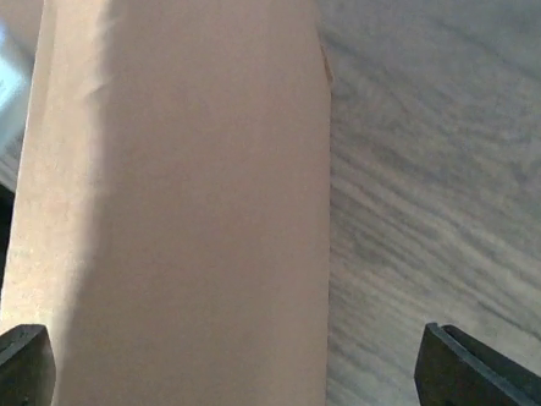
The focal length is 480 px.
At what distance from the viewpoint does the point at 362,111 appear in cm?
30.2

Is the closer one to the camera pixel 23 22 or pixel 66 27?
pixel 66 27

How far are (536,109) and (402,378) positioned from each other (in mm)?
173

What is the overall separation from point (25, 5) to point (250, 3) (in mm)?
277

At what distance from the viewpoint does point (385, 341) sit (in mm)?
275

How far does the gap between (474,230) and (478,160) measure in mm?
41

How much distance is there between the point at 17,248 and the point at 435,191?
0.788 ft

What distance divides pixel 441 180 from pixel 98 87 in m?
0.232

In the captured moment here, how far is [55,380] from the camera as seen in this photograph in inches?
3.85

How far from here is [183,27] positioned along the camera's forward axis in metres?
0.117

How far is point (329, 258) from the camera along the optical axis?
28.1 centimetres

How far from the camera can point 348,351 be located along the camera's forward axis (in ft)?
0.908

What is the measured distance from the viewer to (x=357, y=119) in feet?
0.990

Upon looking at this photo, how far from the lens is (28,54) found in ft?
0.460

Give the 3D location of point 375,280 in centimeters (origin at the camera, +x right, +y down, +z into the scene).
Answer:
(6.0, 4.4, 28.2)

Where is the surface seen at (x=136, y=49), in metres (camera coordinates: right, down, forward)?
(-0.031, -0.036, 0.107)

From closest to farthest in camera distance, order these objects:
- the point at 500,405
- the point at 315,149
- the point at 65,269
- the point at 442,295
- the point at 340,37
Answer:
the point at 500,405, the point at 65,269, the point at 315,149, the point at 442,295, the point at 340,37

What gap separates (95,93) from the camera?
4.04 inches

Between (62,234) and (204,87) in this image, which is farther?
(204,87)

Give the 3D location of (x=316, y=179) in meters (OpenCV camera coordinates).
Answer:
(0.024, -0.013, 0.251)

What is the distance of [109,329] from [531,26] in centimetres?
30.7

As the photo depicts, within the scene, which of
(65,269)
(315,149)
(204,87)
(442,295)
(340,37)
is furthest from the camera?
(340,37)

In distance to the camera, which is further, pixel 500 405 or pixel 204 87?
pixel 204 87
